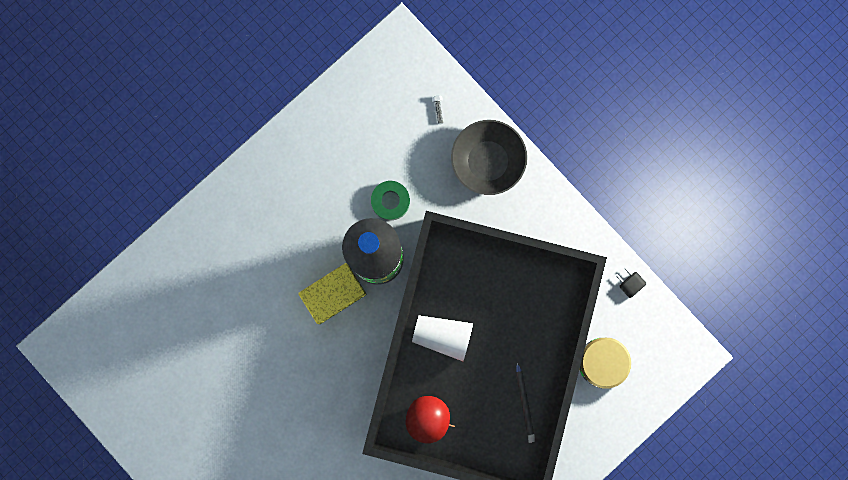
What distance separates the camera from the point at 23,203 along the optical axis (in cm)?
288.3

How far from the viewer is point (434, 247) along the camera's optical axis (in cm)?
202.9

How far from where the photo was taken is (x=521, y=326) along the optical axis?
201.6cm

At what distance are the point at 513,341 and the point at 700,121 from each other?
44.12 inches

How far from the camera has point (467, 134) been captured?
2.021 metres

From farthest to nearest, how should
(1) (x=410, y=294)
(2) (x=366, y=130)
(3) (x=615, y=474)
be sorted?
(3) (x=615, y=474), (2) (x=366, y=130), (1) (x=410, y=294)

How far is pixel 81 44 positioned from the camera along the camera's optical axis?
291.9 centimetres

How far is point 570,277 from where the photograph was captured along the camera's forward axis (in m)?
2.023

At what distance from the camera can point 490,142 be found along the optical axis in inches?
80.44

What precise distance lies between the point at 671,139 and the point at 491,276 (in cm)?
103.9

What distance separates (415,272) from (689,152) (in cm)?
120.8

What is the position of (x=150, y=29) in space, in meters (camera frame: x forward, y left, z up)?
(2.921, 0.670, 0.516)

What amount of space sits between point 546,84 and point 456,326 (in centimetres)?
110.4

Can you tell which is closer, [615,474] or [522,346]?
[522,346]

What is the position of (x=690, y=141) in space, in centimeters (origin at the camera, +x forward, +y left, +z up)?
(288.9, -64.6, 23.9)

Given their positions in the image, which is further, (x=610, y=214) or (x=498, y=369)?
(x=610, y=214)

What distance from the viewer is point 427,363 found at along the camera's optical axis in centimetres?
201.1
